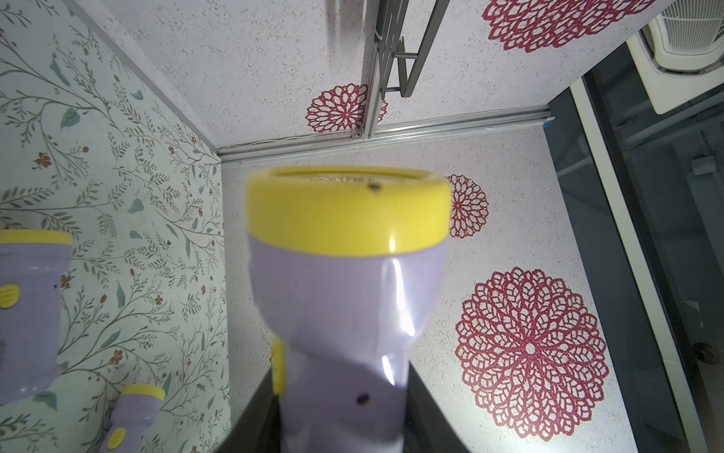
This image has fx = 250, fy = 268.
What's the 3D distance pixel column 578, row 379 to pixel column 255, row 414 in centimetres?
90.1 cm
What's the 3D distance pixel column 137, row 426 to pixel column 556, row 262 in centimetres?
91.2 cm
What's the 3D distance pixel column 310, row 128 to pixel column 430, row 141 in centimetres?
34.8 cm
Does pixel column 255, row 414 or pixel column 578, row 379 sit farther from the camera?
pixel column 578, row 379
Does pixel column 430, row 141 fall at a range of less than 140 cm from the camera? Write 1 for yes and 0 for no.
1
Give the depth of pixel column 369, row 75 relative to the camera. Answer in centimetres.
52.5 cm
